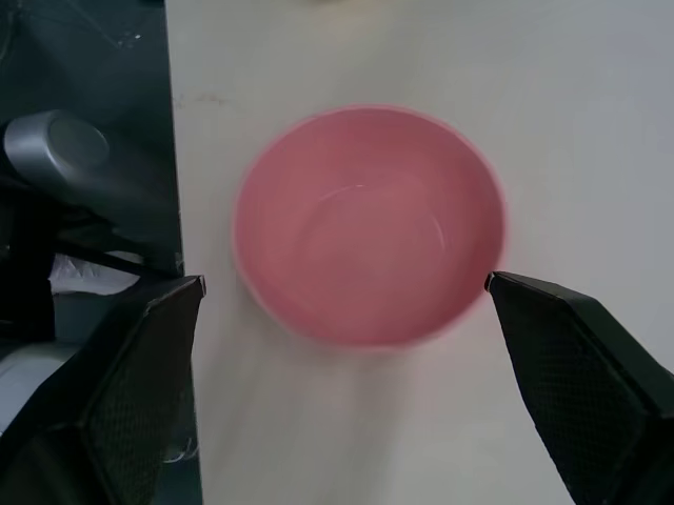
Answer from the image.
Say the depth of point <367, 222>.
Around 9.7 inches.
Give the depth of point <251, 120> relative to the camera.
Around 11.7 inches.
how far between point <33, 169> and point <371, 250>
Around 14.3 inches.
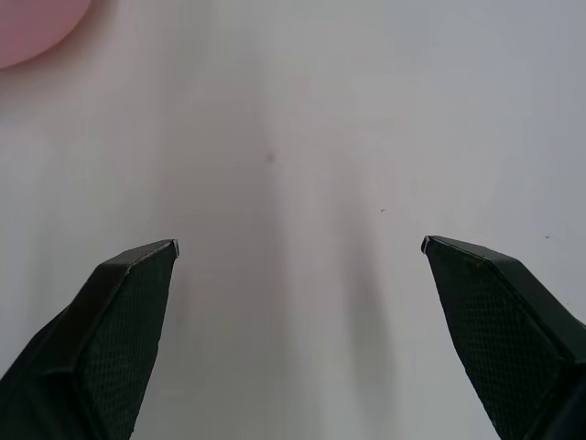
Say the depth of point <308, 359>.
Around 5.6 inches.
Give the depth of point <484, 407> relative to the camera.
Around 2.9 inches.
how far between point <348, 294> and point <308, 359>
Around 1.2 inches.
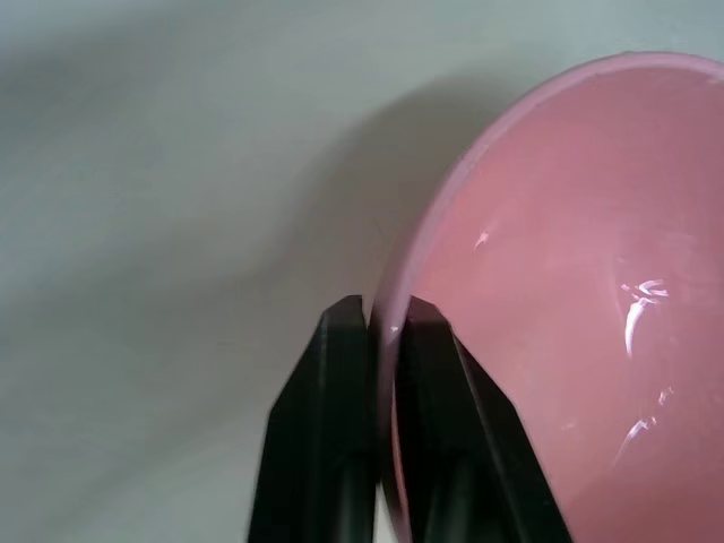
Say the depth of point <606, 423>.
Around 5.7 inches.
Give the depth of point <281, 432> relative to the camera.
Around 2.4 inches.
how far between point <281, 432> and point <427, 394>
Around 0.8 inches.
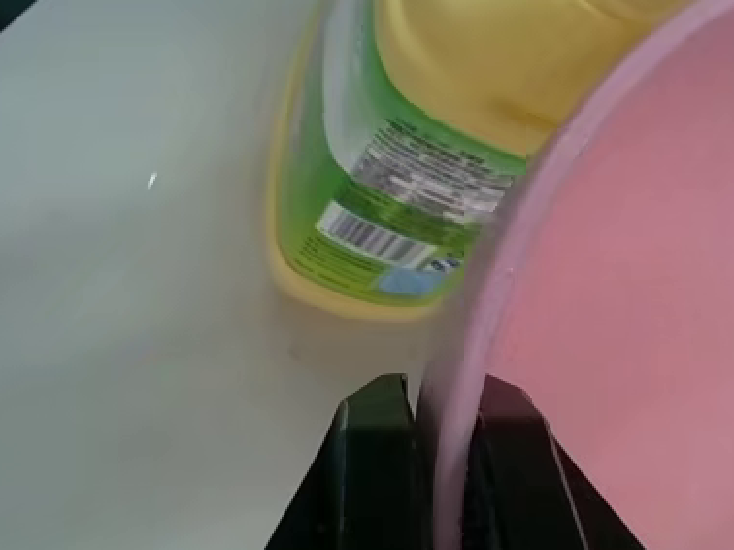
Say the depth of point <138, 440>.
Around 9.5 inches.
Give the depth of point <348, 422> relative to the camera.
Around 2.9 inches.
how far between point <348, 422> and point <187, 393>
Around 7.3 inches.
